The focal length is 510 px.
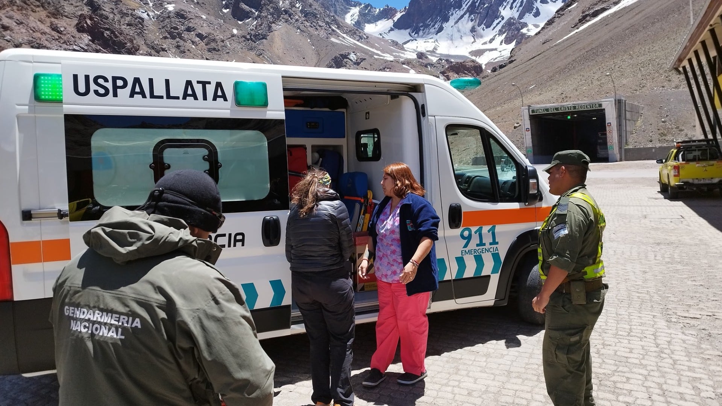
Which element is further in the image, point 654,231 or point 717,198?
point 717,198

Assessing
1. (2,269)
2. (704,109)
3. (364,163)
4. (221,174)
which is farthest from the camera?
(704,109)

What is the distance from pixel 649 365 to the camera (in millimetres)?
4395

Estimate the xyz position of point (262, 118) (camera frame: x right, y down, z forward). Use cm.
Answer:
(-74, -63, 387)

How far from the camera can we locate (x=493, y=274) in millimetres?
4914

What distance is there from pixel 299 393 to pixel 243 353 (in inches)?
109

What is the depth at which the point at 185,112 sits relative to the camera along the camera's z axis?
3.61m

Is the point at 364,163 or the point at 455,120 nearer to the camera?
the point at 455,120

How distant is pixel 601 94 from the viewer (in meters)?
61.4

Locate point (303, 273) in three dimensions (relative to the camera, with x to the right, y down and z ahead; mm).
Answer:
(-396, 482, 3529)

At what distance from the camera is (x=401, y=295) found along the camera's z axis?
3992 millimetres

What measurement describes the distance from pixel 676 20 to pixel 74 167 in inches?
3681

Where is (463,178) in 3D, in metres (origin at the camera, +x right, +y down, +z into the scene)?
(0.96, -0.23, 4.82)

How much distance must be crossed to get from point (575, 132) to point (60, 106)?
61330mm

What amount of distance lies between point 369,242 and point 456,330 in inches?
70.9

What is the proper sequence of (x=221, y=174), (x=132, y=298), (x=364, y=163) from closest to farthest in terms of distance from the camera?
(x=132, y=298) < (x=221, y=174) < (x=364, y=163)

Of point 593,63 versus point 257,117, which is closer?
point 257,117

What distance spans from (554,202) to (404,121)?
1827mm

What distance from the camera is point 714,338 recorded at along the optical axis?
498 cm

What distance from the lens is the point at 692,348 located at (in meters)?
4.75

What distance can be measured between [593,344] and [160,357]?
4.57 m

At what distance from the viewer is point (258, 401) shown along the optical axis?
1.49 m

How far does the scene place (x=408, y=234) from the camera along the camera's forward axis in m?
3.91
